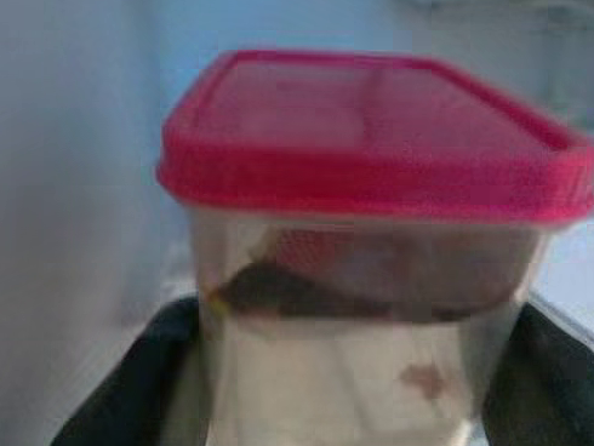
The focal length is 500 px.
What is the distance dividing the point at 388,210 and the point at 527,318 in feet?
0.112

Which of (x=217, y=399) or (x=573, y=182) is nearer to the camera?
(x=573, y=182)

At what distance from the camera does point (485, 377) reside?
8.2 cm

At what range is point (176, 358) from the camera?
0.074 metres

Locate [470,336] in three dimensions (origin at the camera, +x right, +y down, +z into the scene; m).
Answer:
(0.027, 0.018, 0.077)

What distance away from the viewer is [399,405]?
8.7 cm

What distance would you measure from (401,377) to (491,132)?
0.138ft

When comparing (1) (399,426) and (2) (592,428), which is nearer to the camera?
(2) (592,428)

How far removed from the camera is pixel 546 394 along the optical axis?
2.74 inches

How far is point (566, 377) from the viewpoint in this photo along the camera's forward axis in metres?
0.068

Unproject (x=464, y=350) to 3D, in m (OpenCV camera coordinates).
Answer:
(0.027, 0.021, 0.079)

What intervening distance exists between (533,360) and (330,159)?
4.5 centimetres

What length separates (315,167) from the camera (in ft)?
0.189

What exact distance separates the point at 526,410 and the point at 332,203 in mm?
45

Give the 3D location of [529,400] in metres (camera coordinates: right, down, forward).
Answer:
(0.035, 0.027, 0.073)

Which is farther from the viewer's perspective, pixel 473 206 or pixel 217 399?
pixel 217 399

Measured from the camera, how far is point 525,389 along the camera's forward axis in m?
0.075

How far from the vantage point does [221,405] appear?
88 millimetres

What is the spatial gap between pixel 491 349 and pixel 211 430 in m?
0.053

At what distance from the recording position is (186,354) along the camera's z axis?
0.076 metres
